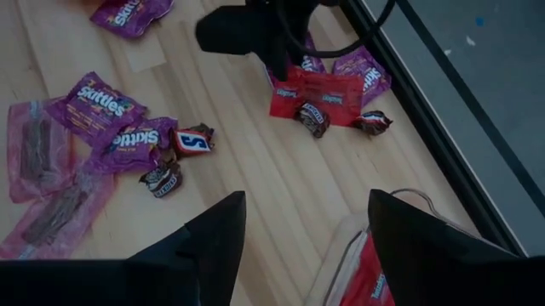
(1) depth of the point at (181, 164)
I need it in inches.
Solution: 12.0 in
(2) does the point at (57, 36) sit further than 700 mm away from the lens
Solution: no
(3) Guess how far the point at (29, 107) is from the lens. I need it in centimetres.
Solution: 30.2 cm
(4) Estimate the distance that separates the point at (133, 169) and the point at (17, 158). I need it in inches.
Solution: 4.7 in
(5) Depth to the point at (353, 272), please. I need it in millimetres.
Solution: 294 mm
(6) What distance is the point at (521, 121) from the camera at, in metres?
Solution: 1.407 m
